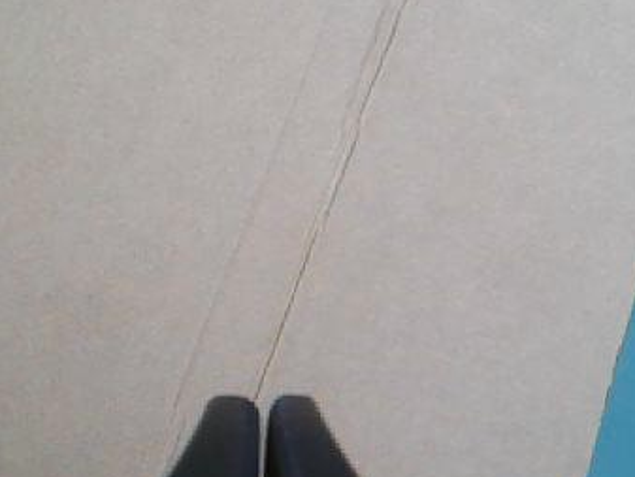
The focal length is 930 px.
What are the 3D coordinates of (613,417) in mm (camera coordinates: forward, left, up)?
(288, -88, -53)

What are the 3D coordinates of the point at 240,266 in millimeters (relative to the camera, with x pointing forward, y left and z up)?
(277, 23, -8)

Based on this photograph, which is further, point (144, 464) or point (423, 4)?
point (423, 4)

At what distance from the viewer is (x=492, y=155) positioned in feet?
0.989

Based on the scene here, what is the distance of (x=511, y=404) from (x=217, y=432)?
192 mm

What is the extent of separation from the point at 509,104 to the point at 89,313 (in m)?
0.150

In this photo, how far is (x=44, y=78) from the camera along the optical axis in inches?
11.03

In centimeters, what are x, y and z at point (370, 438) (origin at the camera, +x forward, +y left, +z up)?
(27.2, -1.5, -5.8)

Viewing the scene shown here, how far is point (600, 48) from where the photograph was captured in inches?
12.52

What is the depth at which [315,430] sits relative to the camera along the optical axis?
108 mm

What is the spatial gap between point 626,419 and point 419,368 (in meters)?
0.064

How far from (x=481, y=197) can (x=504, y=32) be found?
5.8 cm

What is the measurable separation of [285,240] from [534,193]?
0.268ft

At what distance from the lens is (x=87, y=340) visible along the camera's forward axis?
0.863ft

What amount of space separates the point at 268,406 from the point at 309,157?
0.254 ft

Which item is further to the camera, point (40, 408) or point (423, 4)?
point (423, 4)

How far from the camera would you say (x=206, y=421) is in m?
0.109

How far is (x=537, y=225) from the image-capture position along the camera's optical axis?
29.8 centimetres

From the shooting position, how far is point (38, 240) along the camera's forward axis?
268mm

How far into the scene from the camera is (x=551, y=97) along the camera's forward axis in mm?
310
